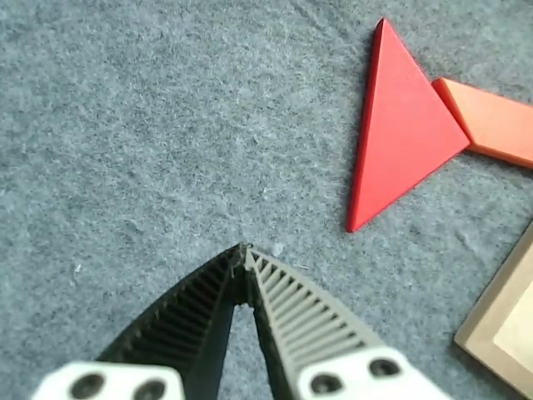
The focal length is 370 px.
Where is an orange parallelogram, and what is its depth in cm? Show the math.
Location: (495, 121)
Endpoints: (474, 151), (492, 93)
Apparent span = sqrt((492 - 474)^2 + (151 - 93)^2) = 61 px
Actual span ≈ 2.7 cm
Distance = focal length * actual span / apparent span = 370 * 2.7 / 61 = 16.4 cm
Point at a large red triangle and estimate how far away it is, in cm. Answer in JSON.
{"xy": [400, 132], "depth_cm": 16.3}
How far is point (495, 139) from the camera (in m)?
0.167
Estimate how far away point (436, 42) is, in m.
0.176
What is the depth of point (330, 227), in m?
0.166
